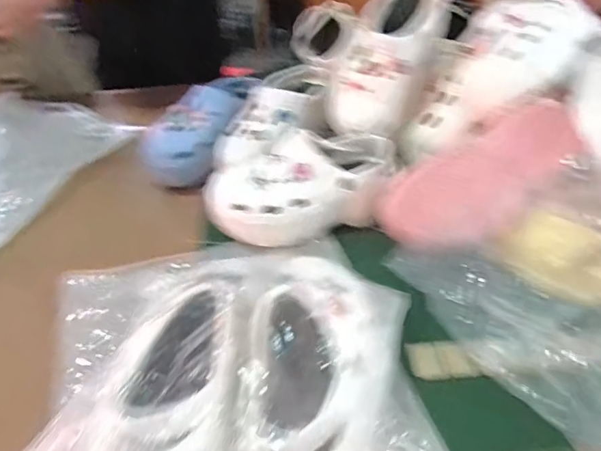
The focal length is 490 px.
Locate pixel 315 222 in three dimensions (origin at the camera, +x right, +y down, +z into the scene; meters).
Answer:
(0.019, -0.004, 0.610)

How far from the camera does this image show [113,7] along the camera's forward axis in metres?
0.99

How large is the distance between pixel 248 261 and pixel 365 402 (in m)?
0.20

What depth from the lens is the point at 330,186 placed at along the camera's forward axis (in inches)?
23.70

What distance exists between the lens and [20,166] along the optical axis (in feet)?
2.50

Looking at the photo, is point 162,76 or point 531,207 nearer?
point 531,207

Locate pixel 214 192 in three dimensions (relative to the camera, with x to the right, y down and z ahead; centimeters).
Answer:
(-11.0, -4.2, 62.2)

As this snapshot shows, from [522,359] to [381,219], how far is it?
23.3cm

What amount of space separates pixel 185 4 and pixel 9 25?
0.36 metres

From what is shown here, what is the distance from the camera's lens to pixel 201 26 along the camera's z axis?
113.9 centimetres

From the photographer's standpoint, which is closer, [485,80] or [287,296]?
[287,296]

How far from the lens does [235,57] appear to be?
9.178 feet

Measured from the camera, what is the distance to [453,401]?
78.4 centimetres

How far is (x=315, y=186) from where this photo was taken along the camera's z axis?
23.65 inches

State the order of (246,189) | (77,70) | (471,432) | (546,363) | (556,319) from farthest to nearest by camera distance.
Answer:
(77,70) → (471,432) → (246,189) → (556,319) → (546,363)

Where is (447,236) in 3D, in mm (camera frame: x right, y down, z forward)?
(157, 12, 516)

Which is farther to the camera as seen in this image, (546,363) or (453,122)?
(453,122)

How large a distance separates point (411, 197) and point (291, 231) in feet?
0.49

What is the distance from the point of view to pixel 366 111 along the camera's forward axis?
677mm

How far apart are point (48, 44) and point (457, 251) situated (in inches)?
33.58

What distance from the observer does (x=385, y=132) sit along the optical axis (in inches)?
27.52

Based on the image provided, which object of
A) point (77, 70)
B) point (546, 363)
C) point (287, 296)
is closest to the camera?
point (287, 296)

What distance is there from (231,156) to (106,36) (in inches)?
20.21
